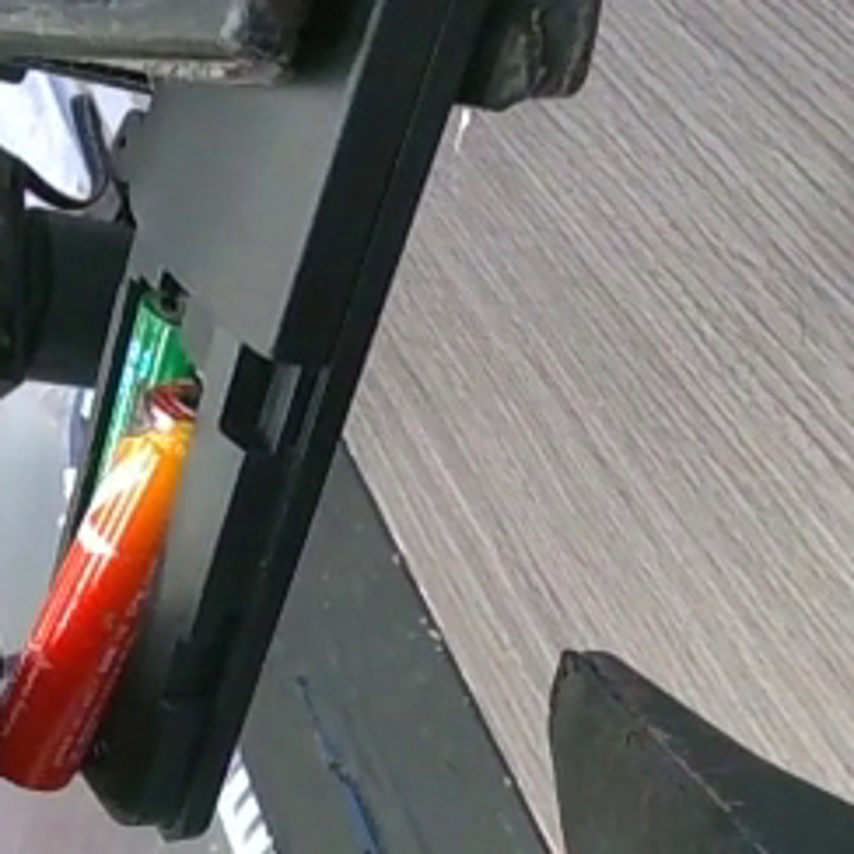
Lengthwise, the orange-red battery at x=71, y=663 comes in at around 0.043 meters.
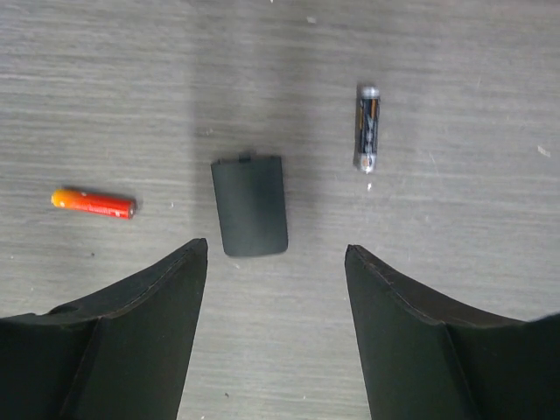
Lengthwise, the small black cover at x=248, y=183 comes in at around 0.058 meters.
